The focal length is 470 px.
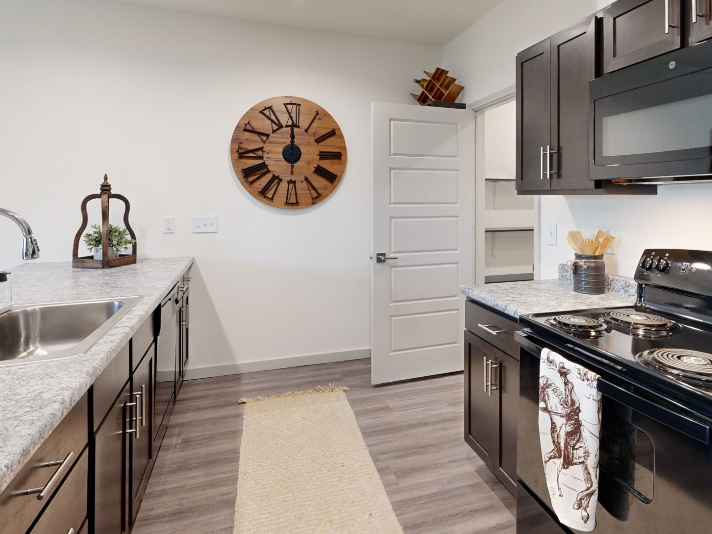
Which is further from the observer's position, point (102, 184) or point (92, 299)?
point (102, 184)

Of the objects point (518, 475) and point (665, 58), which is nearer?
point (665, 58)

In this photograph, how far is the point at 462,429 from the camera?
8.44ft

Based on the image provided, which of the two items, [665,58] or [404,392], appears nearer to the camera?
[665,58]

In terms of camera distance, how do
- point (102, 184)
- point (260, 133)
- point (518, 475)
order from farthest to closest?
point (260, 133) > point (102, 184) > point (518, 475)

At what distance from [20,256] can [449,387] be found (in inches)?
116

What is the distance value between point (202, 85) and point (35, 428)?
3063 mm

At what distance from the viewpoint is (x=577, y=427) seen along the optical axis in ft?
4.02

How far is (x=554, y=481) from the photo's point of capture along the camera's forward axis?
1.31 metres

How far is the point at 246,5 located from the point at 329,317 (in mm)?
2280

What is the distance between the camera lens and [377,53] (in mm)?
3721

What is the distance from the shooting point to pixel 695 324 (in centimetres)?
144

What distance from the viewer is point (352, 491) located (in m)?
2.07

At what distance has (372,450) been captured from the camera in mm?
2413

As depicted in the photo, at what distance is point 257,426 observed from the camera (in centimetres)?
274

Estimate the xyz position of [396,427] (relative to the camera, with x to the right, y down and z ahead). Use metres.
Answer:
(0.24, 0.91, 2.65)

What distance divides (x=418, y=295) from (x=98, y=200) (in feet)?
7.40

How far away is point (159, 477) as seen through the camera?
227 cm

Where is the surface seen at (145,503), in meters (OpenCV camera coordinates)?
(-0.88, 1.00, 2.08)

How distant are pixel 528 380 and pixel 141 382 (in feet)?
4.69

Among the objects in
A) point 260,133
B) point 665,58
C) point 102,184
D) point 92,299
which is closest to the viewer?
point 665,58

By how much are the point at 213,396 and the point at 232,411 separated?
31cm

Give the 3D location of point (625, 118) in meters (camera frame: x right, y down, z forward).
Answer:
(0.93, -0.51, 1.54)
